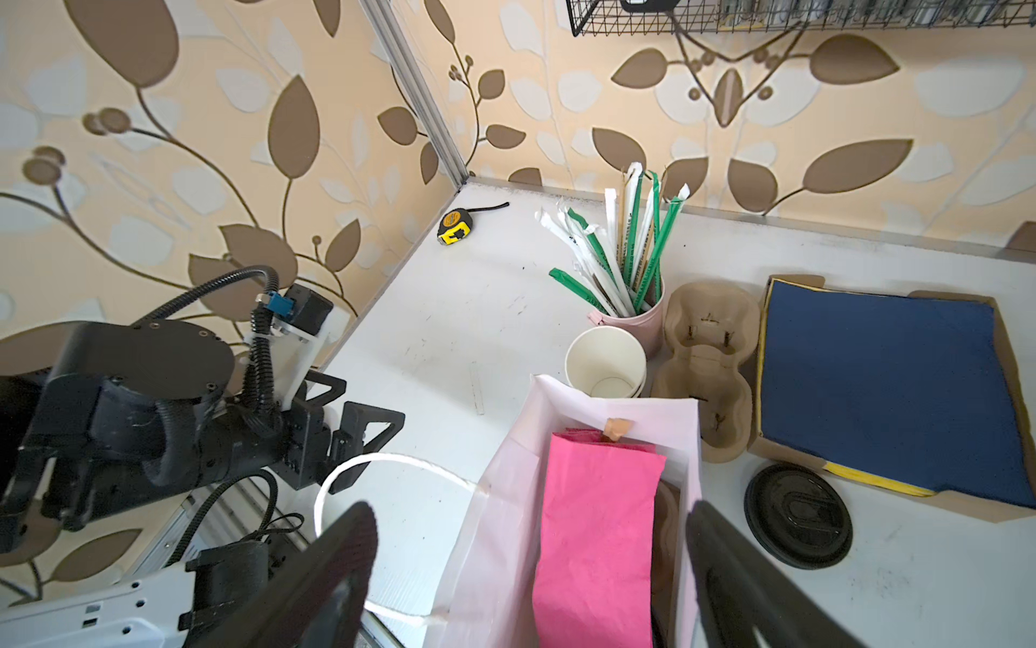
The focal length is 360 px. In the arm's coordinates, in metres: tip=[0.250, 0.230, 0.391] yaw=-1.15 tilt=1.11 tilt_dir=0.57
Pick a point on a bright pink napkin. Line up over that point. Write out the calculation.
Bright pink napkin: at (591, 588)
Spot straight below the gripper: (613, 574)
Offset right in the picture ≈ -0.018 m
Offset up in the picture ≈ -0.007 m
Picture right, in the arm's axes = (cos(yaw), sin(yaw)) = (cos(-1.15), sin(-1.15)) = (0.408, -0.913)
Picture up, in the arm's axes = (-sin(yaw), cos(yaw)) = (0.913, 0.408)
Move = offset right × picture right + offset up × picture up = -0.018 × (0.408, -0.913) + (-0.007) × (0.913, 0.408) = (-0.014, 0.014) m
Target = tip + move = (0.250, 0.230) + (-0.014, 0.014) = (0.236, 0.244) m
Length of the move = √((-0.014)² + 0.014²) = 0.01980 m
Lined up before the move (within 0.02 m)? 0.01980 < 0.02, so yes
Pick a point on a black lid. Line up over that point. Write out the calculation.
Black lid: at (796, 511)
Spot straight below the gripper: (613, 574)
Offset right in the picture ≈ 0.170 m
Offset up in the picture ≈ 0.054 m
Picture right, in the arm's axes = (cos(yaw), sin(yaw)) = (cos(-1.15), sin(-1.15)) = (0.408, -0.913)
Picture up, in the arm's axes = (-sin(yaw), cos(yaw)) = (0.913, 0.408)
Move = offset right × picture right + offset up × picture up = 0.170 × (0.408, -0.913) + 0.054 × (0.913, 0.408) = (0.119, -0.133) m
Target = tip + move = (0.250, 0.230) + (0.119, -0.133) = (0.369, 0.097) m
Length of the move = √(0.119² + (-0.133)²) = 0.178 m
Lined up before the move (within 0.02 m)? 0.178 ≥ 0.02, so no
